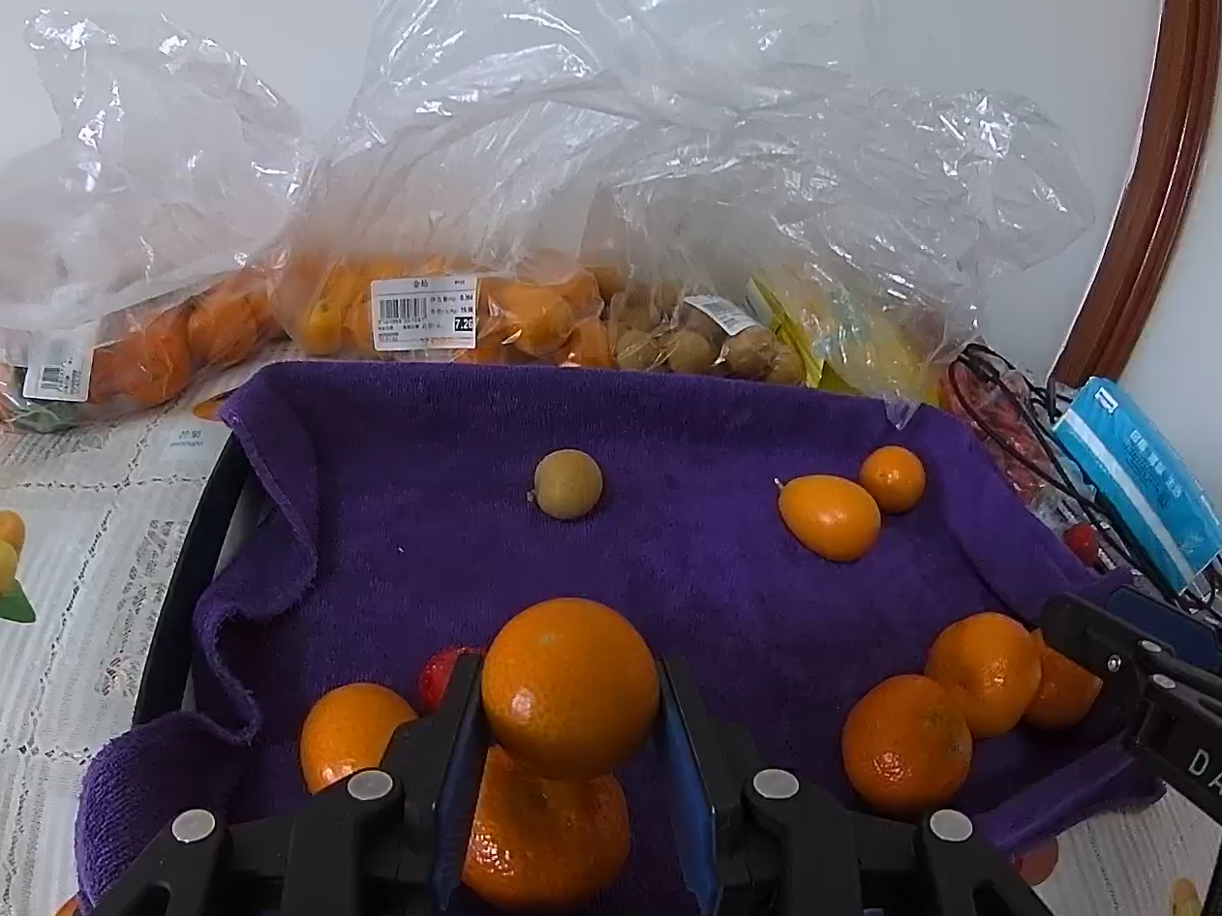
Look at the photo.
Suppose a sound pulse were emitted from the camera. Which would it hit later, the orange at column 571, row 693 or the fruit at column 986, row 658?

the fruit

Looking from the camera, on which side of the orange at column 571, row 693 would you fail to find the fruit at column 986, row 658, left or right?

left

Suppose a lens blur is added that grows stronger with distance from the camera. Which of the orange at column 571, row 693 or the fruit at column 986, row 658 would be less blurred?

the orange

